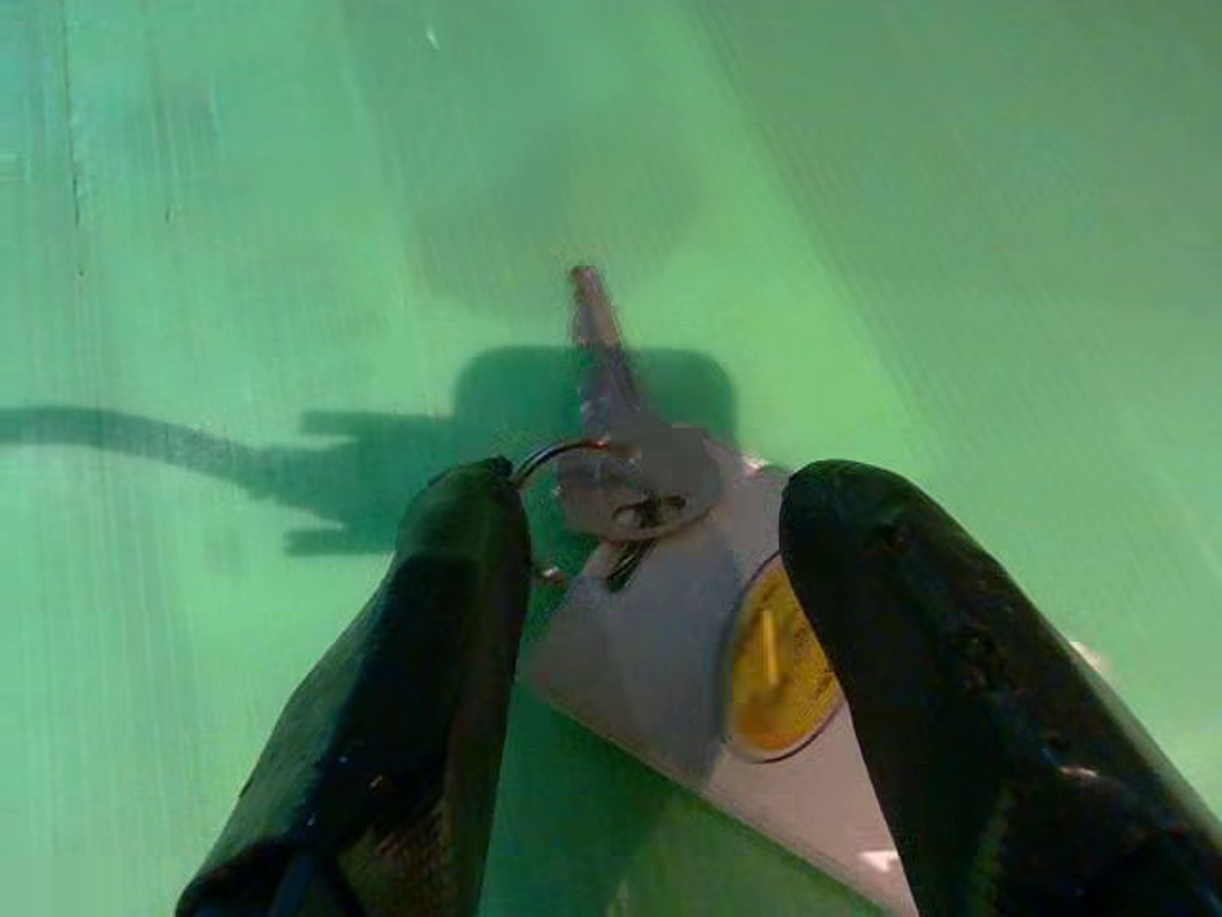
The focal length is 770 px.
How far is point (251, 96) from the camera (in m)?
0.141
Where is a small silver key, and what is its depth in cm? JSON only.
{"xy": [652, 482], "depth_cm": 11.9}
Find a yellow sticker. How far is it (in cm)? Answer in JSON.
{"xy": [783, 692], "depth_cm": 10.5}
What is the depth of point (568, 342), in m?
0.129
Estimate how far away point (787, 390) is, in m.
0.130
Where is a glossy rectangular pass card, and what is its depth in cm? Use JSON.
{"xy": [694, 667], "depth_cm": 10.6}
